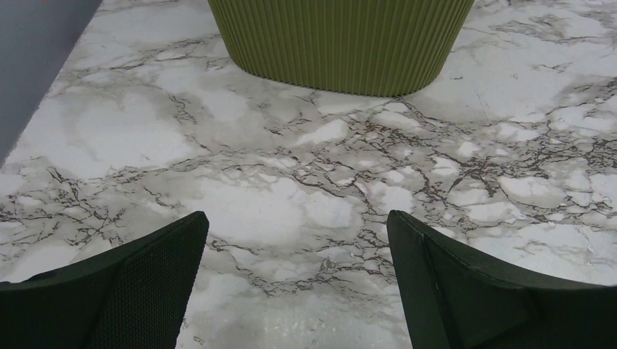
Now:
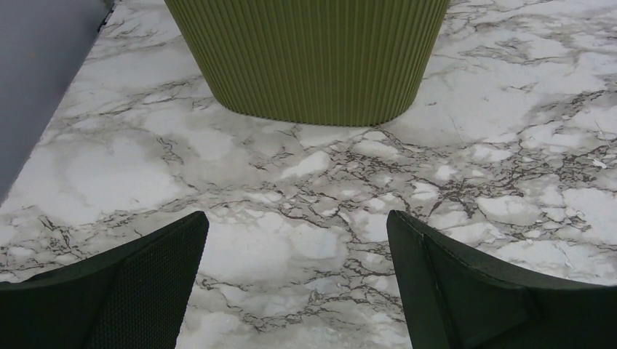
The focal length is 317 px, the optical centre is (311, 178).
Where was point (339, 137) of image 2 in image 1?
[359, 107]
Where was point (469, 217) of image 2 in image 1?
[490, 195]
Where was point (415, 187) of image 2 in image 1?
[435, 162]
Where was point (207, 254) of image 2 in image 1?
[218, 216]
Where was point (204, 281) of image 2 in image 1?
[214, 242]
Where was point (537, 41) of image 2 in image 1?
[574, 19]
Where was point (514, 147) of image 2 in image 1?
[542, 128]
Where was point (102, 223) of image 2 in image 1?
[112, 178]
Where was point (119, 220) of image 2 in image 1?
[129, 176]
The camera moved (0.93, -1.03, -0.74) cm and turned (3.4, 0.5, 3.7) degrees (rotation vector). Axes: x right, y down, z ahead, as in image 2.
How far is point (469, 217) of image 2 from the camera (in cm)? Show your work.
Same point in image 1: (490, 195)
Lens distortion: small
With the camera's turn undone = (490, 195) rotated by (-3.4, -0.5, -3.7) degrees = (488, 202)
Shift in x = 488 − 469 = 19 px
Pixels from centre = 488 − 311 = 177 px
Depth = (focal length × move right − pixels from centre × move ahead) ÷ shift = (317 × 0.93 − 177 × (-0.74)) ÷ 19 = (294.81 − (-130.98)) ÷ 19 = 425.79 ÷ 19 = 22.4 cm
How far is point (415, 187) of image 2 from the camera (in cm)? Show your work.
Same point in image 1: (435, 162)
Lens distortion: small
With the camera's turn undone = (435, 162) rotated by (-3.4, -0.5, -3.7) degrees = (431, 173)
Shift in x = 431 − 415 = 16 px
Pixels from centre = 431 − 311 = 120 px
Depth = (focal length × move right − pixels from centre × move ahead) ÷ shift = (317 × 0.93 − 120 × (-0.74)) ÷ 16 = (294.81 − (-88.8)) ÷ 16 = 383.61 ÷ 16 = 24.0 cm
